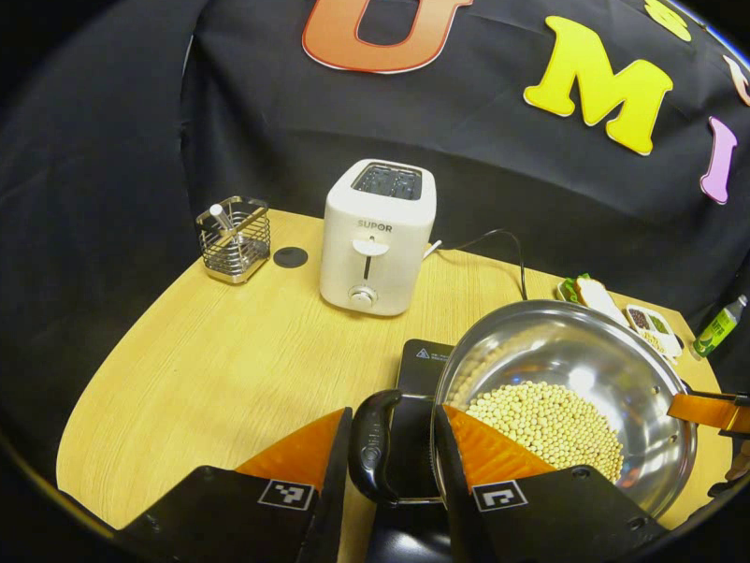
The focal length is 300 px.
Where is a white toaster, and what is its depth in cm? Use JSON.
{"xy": [379, 219], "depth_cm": 27.7}
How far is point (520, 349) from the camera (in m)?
0.239
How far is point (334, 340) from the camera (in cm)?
31.2
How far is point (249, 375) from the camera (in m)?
0.248
